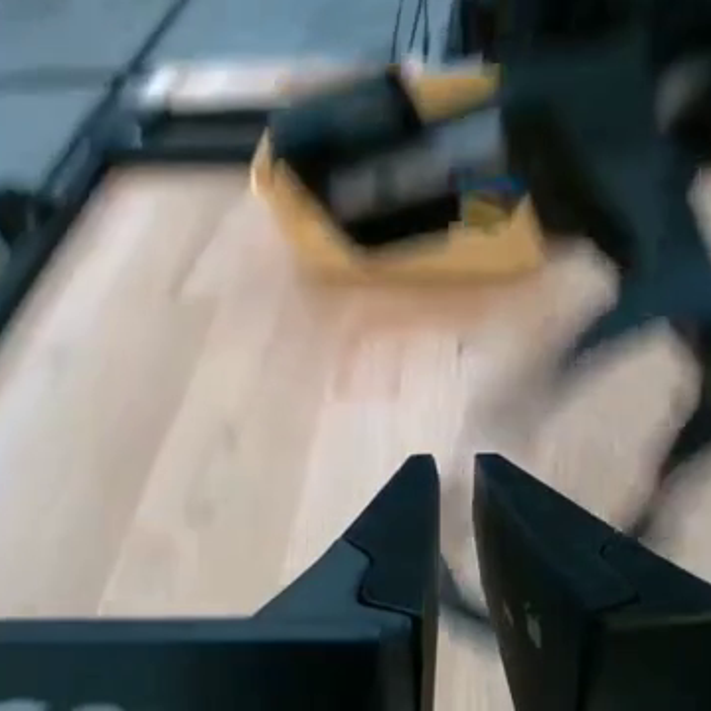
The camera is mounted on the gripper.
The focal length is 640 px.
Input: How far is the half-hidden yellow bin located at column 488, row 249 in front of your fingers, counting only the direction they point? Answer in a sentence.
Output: The remaining forward travel before the fingers are even with the half-hidden yellow bin located at column 488, row 249 is 315 mm.
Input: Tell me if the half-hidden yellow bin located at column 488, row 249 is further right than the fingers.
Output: yep
